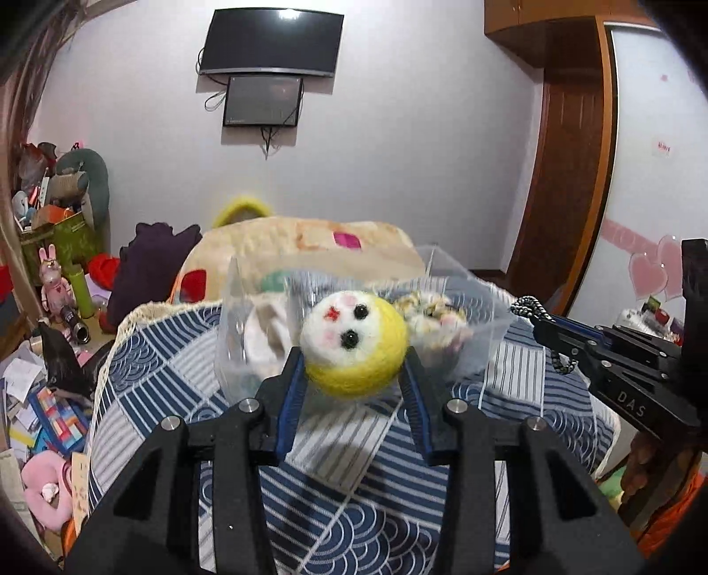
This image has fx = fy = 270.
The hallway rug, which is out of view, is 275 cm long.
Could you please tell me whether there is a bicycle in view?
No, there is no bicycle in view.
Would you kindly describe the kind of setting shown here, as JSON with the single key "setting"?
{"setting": "cluttered indoor room in a home"}
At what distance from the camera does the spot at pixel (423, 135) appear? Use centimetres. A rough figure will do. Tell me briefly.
Approximately 150 centimeters.
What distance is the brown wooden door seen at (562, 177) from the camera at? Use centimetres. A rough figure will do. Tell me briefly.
About 151 centimeters.
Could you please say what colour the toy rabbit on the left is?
The toy rabbit is pink.
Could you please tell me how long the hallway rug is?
The hallway rug is 275 cm long.
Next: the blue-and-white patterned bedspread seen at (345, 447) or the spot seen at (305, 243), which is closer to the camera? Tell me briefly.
the blue-and-white patterned bedspread
